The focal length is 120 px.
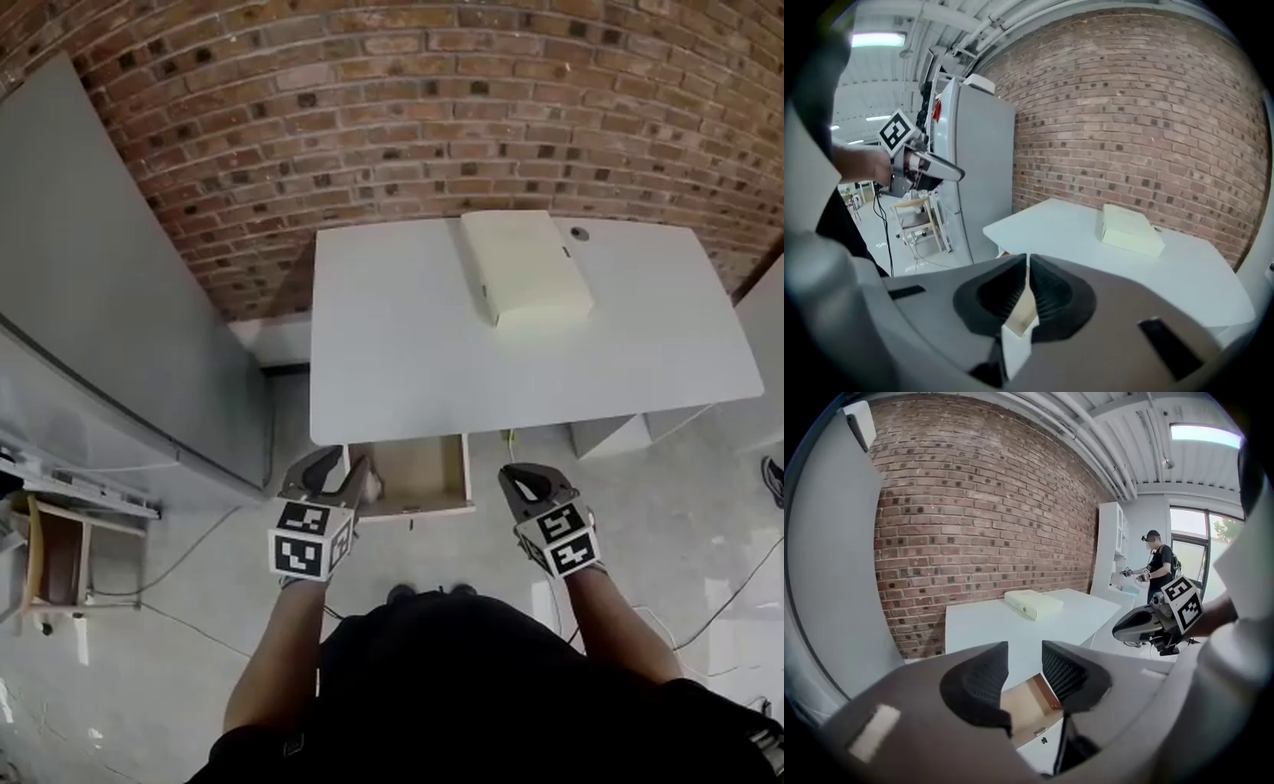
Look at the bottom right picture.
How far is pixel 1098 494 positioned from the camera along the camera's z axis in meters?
1.42

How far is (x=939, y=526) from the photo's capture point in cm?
52.7

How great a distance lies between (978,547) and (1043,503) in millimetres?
685

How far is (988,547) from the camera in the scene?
0.73m

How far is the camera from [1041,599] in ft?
2.38

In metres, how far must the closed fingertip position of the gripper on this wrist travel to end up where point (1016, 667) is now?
0.29

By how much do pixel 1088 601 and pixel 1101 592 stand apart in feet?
2.55

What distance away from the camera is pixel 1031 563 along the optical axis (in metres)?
0.96

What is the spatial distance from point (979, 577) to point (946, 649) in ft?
1.63

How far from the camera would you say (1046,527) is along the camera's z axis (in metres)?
0.97

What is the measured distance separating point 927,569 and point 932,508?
1.172ft

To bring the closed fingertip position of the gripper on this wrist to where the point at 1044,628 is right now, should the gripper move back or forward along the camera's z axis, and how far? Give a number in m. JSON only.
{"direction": "forward", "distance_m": 0.422}

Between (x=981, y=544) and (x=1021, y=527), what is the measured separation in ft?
1.12

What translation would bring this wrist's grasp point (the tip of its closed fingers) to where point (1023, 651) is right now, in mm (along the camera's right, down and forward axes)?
(-20, 188, 268)

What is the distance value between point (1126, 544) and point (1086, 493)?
52.07 inches

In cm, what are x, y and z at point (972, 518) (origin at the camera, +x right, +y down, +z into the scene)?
(-33.4, -41.1, 62.5)

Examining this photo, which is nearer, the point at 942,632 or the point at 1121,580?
the point at 942,632

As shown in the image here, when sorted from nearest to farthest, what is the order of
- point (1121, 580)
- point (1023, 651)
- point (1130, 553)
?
point (1023, 651) → point (1121, 580) → point (1130, 553)

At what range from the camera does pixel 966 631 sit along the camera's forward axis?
448mm

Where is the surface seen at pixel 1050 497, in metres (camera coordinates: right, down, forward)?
(0.218, -0.802, 0.912)

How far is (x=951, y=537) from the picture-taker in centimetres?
58.4

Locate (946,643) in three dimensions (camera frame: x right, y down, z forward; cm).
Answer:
(-30.1, 22.6, 35.7)

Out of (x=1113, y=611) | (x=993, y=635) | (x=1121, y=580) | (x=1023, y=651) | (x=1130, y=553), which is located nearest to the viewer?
(x=1023, y=651)

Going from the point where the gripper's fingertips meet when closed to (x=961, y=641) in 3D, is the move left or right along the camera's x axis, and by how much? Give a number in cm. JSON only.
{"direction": "left", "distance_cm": 25.7}

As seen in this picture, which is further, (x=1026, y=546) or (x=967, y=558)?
(x=1026, y=546)

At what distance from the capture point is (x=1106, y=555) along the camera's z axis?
137.9cm
